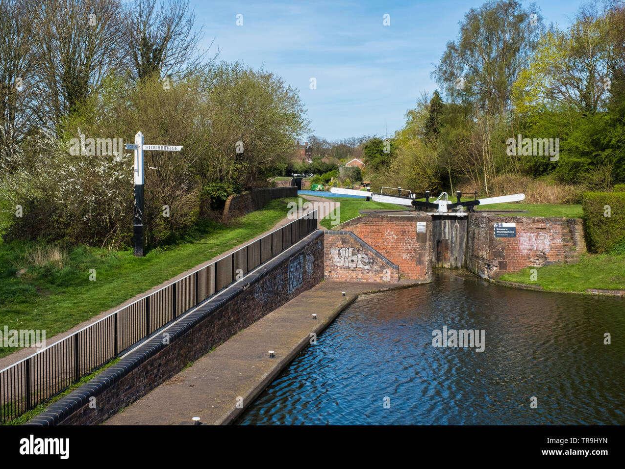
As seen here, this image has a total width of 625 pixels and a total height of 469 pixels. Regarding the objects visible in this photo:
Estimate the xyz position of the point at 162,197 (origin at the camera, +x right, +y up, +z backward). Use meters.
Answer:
(-5.97, 1.47, -21.97)

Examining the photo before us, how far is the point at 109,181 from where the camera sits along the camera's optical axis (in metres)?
20.2

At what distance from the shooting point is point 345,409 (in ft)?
37.7

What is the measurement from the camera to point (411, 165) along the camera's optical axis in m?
48.5

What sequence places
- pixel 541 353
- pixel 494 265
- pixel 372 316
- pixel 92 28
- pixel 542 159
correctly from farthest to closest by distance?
pixel 542 159 → pixel 92 28 → pixel 494 265 → pixel 372 316 → pixel 541 353

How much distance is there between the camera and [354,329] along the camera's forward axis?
57.0ft

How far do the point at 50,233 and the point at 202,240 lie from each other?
5955mm

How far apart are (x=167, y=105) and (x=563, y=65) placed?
86.4 ft

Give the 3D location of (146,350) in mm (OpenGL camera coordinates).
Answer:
(-3180, -2218, -10554)

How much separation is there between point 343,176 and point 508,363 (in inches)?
2316

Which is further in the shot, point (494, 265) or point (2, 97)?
point (2, 97)

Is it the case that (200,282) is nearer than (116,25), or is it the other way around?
(200,282)

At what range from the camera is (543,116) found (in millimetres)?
36467

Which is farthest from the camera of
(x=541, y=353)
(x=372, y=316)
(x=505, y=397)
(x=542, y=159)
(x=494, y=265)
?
(x=542, y=159)

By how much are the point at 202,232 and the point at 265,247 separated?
705cm

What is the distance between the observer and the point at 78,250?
18642mm

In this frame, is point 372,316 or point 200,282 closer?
point 200,282

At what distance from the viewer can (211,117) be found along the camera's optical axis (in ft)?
96.2

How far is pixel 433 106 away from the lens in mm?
51413

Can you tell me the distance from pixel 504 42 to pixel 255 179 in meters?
21.9

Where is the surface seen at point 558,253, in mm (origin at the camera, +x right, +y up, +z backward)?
(11271, -887, -25225)

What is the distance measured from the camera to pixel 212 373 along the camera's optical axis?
11919 mm

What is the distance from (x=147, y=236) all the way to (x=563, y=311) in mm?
15595
